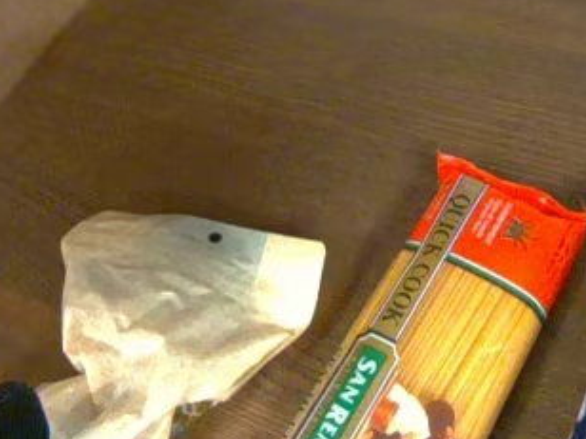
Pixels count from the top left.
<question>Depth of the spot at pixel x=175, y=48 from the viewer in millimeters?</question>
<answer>493 millimeters</answer>
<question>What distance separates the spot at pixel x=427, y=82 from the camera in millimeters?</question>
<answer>412 millimeters</answer>
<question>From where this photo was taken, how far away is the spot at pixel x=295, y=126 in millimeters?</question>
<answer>421 millimeters</answer>
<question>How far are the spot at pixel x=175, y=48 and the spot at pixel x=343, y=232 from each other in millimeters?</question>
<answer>224 millimeters</answer>
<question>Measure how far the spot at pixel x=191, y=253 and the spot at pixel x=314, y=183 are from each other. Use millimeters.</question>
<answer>89 millimeters</answer>
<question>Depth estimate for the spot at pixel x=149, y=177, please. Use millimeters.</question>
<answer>430 millimeters</answer>
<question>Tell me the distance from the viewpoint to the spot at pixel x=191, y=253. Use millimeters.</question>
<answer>356 millimeters</answer>
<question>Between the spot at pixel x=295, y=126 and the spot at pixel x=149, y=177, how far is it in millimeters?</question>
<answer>104 millimeters</answer>
